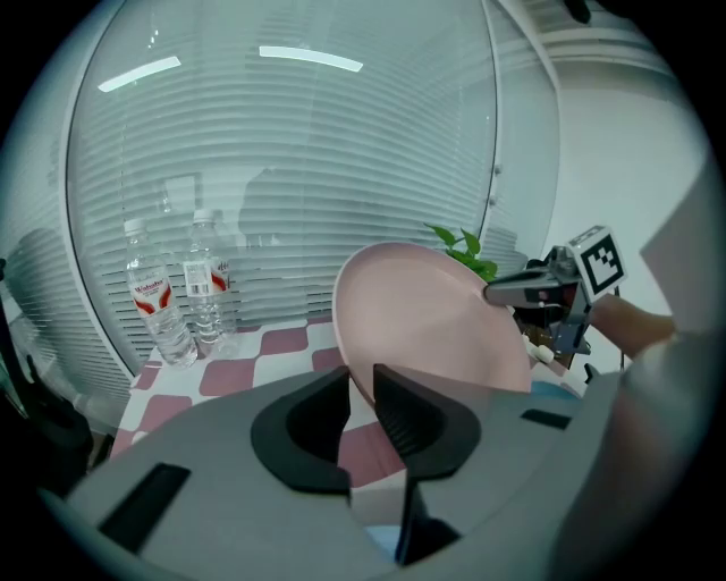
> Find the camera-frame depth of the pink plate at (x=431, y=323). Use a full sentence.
The distance between the lens and the pink plate at (x=431, y=323) is 0.172 m.
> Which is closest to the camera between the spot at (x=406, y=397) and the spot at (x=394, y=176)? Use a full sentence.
Weighing the spot at (x=406, y=397) against the spot at (x=394, y=176) for camera distance, the nearer is the spot at (x=406, y=397).
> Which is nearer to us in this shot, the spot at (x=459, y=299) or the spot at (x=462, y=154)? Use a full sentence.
Measured from the camera, the closer of the spot at (x=459, y=299) and the spot at (x=462, y=154) is the spot at (x=459, y=299).
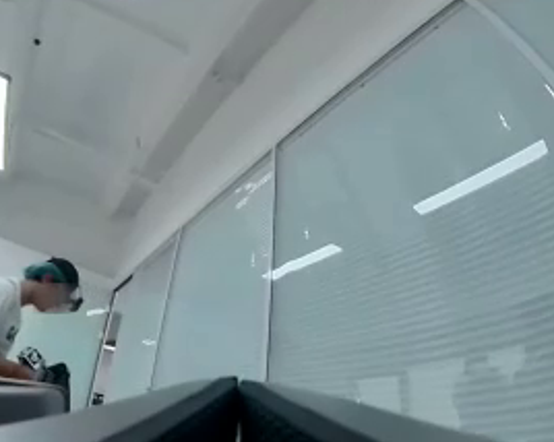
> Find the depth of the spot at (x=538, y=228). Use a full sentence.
The distance between the lens and the spot at (x=538, y=228) is 0.582 m.
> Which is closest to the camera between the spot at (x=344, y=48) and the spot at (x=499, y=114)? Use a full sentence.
Weighing the spot at (x=344, y=48) against the spot at (x=499, y=114) for camera distance, the nearer is the spot at (x=499, y=114).
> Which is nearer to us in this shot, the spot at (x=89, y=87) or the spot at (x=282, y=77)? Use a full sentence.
Measured from the camera, the closer of the spot at (x=89, y=87) and the spot at (x=282, y=77) is the spot at (x=282, y=77).
